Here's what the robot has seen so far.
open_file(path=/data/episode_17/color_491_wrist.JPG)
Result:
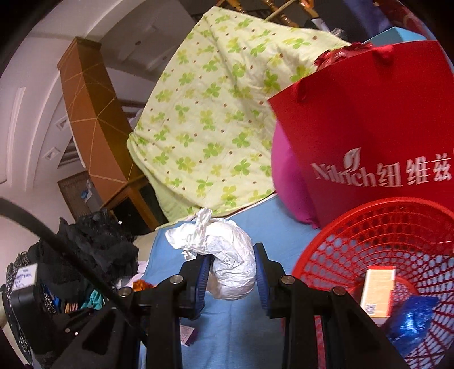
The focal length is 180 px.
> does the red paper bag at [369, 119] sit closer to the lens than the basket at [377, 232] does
yes
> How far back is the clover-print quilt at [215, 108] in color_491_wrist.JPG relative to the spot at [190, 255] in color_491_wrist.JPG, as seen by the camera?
Depth difference is 86.0 centimetres.
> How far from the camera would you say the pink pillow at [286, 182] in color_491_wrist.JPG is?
It's 46.4 centimetres away.
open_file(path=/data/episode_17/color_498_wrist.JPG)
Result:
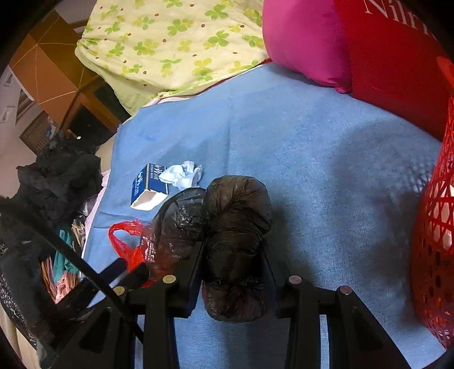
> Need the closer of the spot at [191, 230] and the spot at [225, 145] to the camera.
The spot at [191, 230] is closer.
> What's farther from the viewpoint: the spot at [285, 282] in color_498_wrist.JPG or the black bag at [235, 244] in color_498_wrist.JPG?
The black bag at [235, 244] in color_498_wrist.JPG is the more distant one.
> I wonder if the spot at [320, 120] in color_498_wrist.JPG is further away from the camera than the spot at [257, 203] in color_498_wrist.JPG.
yes
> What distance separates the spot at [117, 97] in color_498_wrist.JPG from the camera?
About 77.0 centimetres from the camera.
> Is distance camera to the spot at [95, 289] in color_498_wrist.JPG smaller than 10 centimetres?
no
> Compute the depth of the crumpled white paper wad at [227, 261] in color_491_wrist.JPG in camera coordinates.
That's 10.6 centimetres.
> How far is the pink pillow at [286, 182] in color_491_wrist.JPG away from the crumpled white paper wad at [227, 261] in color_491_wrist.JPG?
Somewhere around 40.3 centimetres.
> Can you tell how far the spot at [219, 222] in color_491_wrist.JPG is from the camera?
Looks like 11.3 centimetres.
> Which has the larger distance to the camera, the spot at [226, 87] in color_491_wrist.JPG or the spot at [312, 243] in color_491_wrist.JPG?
The spot at [226, 87] in color_491_wrist.JPG is deeper.
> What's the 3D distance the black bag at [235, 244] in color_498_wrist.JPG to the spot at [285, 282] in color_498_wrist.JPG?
That's roughly 4.1 centimetres.
